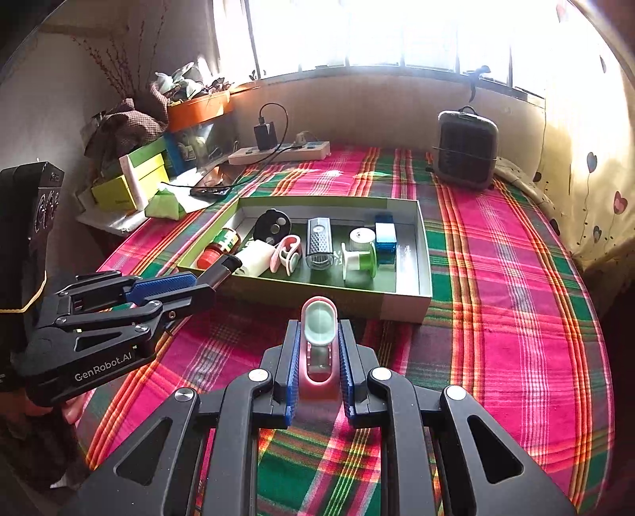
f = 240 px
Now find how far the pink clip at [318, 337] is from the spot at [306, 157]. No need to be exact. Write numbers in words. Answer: nineteen inches
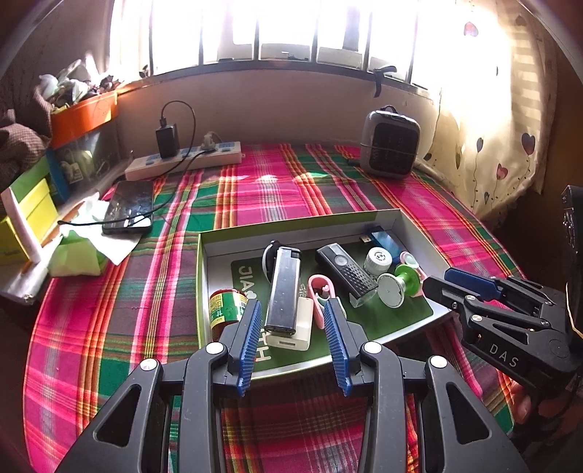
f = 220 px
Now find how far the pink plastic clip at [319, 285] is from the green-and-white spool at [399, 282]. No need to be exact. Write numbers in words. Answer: three inches
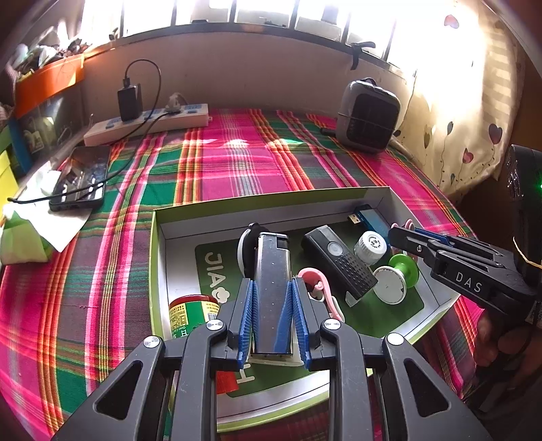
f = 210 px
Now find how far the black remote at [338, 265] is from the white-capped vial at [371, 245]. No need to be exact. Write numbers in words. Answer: two inches
